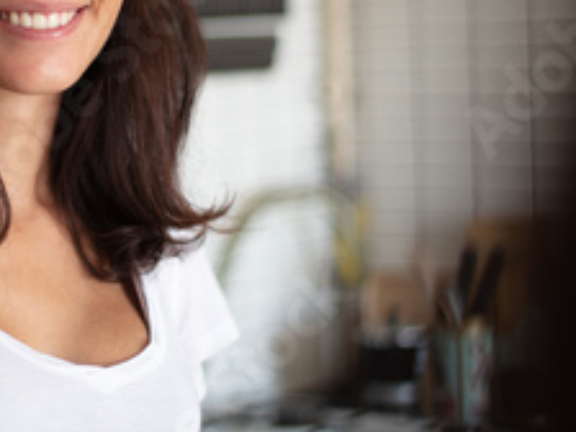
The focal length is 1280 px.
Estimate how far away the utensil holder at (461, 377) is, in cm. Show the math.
Opposite edges: (472, 316), (478, 426)
True size ≈ 19.4 cm
Apparent size = √((478 − 472)² + (426 − 316)²) = 110 px
Distance from the camera = focal length × true size ÷ apparent size = 1280 × 19.4 ÷ 110 = 225.7 cm
